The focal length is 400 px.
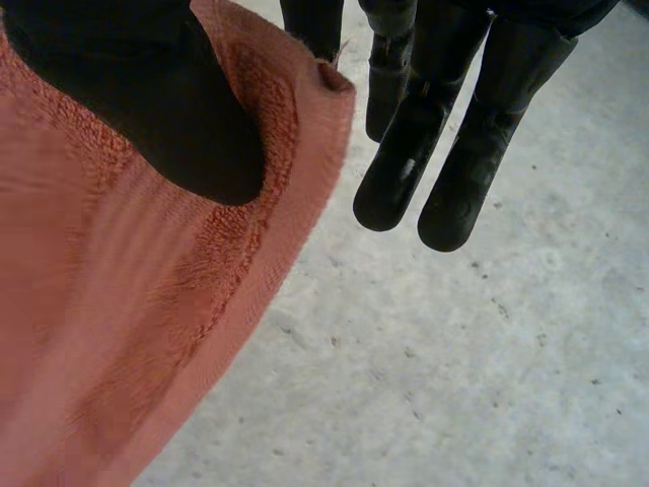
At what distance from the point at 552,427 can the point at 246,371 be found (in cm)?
40.2

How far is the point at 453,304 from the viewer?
1.787 feet

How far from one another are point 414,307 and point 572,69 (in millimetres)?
546

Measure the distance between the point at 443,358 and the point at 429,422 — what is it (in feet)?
0.265

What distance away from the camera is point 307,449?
1.514 feet

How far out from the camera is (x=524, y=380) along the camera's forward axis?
529mm

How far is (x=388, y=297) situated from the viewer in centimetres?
53.4

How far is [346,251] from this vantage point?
0.543 m

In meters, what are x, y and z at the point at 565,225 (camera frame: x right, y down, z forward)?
(0.377, -0.022, 0.612)

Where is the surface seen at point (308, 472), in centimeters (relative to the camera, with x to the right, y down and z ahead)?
(-1.4, 26.6, 45.5)

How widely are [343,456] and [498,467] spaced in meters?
0.198

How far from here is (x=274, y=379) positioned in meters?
0.479

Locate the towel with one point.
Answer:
(123,334)

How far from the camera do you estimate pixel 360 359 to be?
1.645ft

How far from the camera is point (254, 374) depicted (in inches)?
18.86
